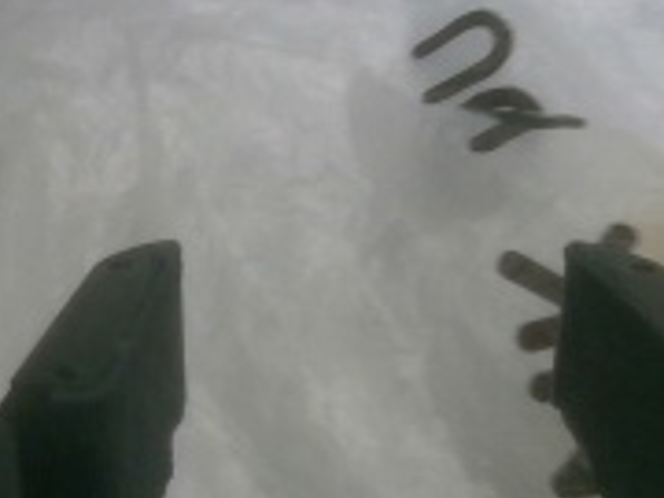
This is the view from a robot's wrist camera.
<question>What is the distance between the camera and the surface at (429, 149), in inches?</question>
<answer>It's about 8.7 in away.</answer>
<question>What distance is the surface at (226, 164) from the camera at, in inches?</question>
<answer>8.3 in from the camera.</answer>
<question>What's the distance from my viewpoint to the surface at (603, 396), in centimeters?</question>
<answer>I'd estimate 9.1 cm.</answer>
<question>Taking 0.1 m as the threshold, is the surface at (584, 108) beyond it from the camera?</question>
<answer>Yes.</answer>
